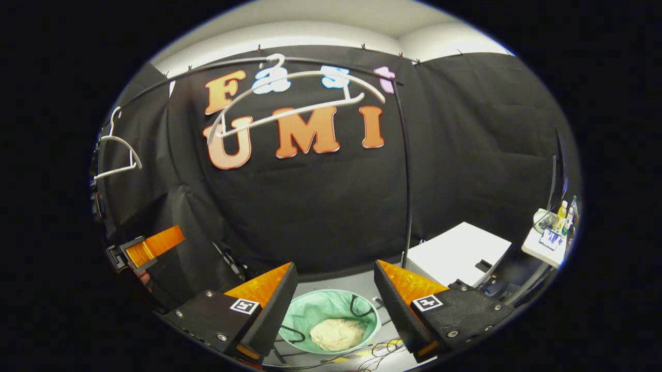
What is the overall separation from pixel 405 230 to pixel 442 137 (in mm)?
903

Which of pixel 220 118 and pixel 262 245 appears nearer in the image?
pixel 220 118

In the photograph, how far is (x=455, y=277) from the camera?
454mm

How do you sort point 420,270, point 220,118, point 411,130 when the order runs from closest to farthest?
point 220,118 < point 420,270 < point 411,130

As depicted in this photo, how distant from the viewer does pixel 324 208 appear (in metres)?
1.027

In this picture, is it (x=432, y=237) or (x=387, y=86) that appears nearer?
(x=387, y=86)

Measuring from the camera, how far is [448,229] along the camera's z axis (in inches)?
42.27

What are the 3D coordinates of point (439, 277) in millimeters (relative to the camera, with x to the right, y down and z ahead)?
(448, 416, 490)

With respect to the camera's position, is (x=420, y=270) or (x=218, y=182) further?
(x=218, y=182)

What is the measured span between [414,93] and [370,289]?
1.786 meters

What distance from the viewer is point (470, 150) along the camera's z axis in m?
0.842

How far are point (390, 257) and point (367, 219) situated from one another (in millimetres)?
501

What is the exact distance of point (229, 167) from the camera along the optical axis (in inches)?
33.45

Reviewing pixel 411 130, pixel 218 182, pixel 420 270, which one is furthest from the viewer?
pixel 411 130

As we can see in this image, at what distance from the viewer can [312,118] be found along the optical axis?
88.0 cm

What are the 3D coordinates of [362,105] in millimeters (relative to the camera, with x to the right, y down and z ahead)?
(201, -621, 938)

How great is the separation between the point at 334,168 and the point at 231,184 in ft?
2.124

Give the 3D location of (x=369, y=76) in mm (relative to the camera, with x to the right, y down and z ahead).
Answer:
(272, -948, 925)

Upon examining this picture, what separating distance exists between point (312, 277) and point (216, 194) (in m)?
0.973

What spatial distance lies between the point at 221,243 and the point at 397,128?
156.3 centimetres

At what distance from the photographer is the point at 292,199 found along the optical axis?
97.4 centimetres

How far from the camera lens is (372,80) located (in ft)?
3.066

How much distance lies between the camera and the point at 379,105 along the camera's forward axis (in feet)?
3.182
